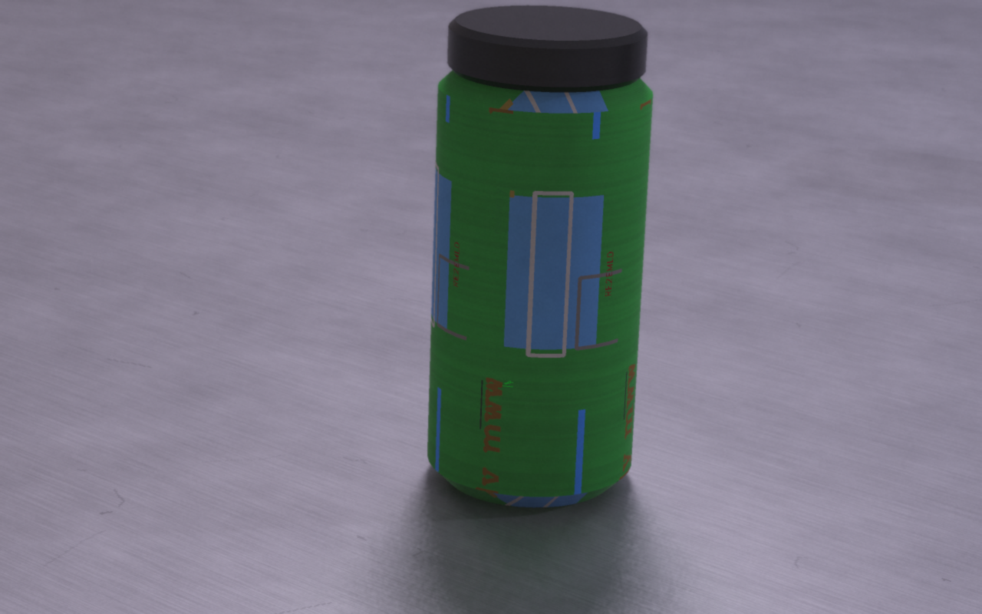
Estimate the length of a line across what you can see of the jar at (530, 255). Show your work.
Physical span ≈ 6.3 cm
Endpoints: (432, 253), (643, 259)
Span in pixels = sqrt((643 - 432)^2 + (259 - 253)^2) = 211 px
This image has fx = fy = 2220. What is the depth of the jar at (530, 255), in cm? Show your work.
Depth = focal length * physical span / span in pixels = 2220 * 6.3 / 211 = 66.3 cm
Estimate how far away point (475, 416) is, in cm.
66.5
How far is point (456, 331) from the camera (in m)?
0.663
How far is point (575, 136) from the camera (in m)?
0.635
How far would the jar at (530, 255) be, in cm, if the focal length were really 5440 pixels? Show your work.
Depth = focal length * physical span / span in pixels = 5440 * 6.3 / 211 = 162.4 cm
